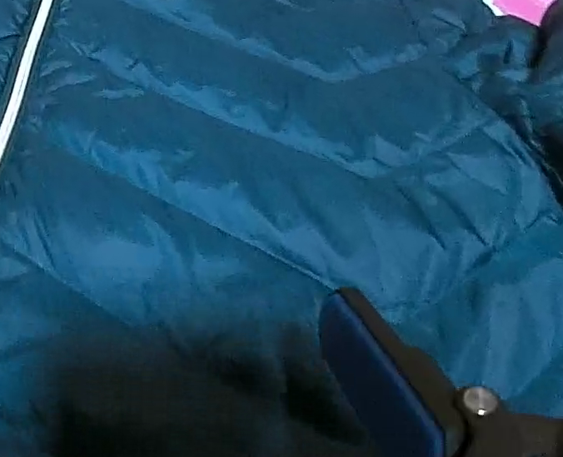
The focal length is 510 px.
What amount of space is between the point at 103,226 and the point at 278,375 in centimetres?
7.6

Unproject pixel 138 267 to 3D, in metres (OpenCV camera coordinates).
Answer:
(-0.045, 0.013, 0.158)

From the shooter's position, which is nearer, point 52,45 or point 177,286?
point 177,286

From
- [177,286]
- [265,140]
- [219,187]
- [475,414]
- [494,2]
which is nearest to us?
[475,414]

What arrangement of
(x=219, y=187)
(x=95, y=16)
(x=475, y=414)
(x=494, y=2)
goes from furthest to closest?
(x=494, y=2) > (x=95, y=16) > (x=219, y=187) > (x=475, y=414)

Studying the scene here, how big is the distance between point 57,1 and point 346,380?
0.234 m

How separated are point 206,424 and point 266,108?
0.436 feet

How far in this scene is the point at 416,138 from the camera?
21.9 centimetres

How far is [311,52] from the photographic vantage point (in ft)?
0.804

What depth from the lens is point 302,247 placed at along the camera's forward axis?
17.9cm

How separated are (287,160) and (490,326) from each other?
10.3cm

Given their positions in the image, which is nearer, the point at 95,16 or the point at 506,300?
the point at 506,300

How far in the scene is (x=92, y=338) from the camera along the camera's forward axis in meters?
0.144

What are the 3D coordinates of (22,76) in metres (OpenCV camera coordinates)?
(-0.115, -0.068, 0.202)

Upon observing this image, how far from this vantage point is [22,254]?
0.153 m

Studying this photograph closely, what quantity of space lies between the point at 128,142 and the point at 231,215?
0.051 m

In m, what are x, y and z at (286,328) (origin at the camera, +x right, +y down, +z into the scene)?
(0.003, 0.031, 0.160)

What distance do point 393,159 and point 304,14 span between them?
0.344 ft

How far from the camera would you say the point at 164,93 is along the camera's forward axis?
213mm

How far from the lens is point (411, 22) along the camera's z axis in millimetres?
271

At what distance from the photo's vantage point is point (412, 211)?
0.649ft

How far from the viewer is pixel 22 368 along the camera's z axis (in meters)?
0.133

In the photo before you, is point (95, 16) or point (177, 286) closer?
point (177, 286)
